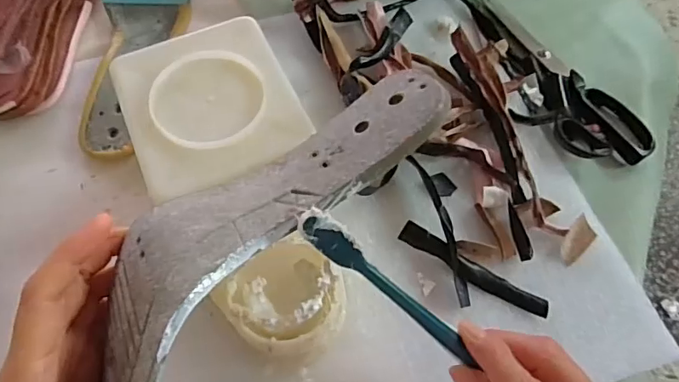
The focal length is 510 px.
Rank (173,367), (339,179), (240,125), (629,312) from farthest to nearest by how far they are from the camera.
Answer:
(629,312) > (173,367) > (240,125) > (339,179)

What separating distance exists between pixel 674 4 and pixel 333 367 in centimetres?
160.7

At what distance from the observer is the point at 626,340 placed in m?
0.347

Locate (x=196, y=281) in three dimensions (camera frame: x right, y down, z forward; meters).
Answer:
(-0.059, 0.037, 0.203)

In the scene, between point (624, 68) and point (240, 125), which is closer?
point (240, 125)

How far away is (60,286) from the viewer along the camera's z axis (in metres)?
0.206

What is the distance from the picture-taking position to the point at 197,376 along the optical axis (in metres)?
0.321

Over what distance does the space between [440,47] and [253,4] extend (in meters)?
0.182

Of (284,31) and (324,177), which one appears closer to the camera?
(324,177)

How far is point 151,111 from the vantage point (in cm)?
28.1

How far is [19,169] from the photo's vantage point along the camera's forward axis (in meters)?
0.378

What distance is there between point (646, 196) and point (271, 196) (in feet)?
1.059

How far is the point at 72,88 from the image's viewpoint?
1.374 feet

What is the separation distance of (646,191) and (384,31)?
0.247 metres

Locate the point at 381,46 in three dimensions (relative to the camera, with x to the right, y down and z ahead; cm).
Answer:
(3.4, -12.4, 43.4)

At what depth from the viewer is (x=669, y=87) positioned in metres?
0.490

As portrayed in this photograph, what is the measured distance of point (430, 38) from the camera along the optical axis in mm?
464

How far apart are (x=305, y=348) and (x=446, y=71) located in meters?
0.267

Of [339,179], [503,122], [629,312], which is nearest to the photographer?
[339,179]

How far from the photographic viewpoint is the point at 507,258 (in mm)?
368

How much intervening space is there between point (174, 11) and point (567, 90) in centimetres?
36.2

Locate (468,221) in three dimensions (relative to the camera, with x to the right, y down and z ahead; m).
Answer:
(0.094, 0.022, 0.384)

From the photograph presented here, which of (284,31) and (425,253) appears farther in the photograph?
(284,31)
